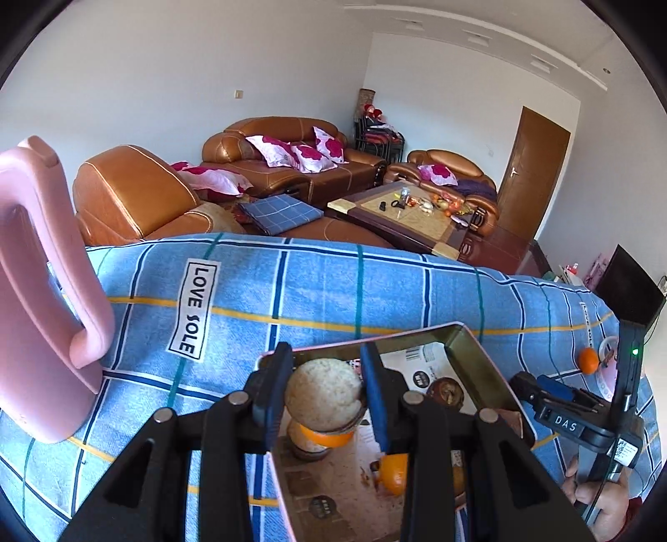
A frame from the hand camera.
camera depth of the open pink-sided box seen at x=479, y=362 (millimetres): 205
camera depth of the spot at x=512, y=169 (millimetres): 2801
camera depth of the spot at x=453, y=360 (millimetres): 240
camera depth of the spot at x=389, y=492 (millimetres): 137
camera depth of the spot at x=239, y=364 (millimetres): 201
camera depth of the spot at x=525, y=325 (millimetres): 264
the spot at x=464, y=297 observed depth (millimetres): 266
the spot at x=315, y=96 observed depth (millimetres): 2608
